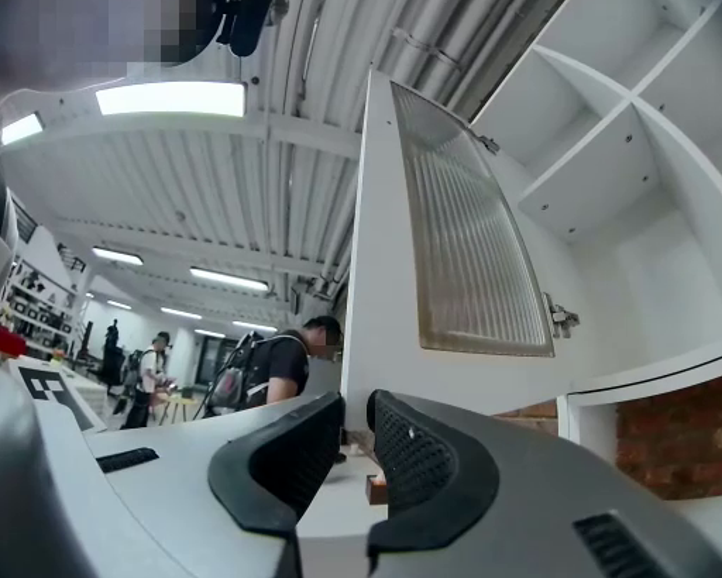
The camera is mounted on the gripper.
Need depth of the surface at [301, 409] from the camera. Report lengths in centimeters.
8 centimeters
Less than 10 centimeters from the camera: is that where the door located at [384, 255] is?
nope
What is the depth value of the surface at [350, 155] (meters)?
1.35 meters
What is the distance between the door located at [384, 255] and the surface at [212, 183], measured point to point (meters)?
2.42 meters
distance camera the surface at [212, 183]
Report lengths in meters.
1.73 meters
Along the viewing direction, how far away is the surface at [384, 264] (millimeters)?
140 millimeters
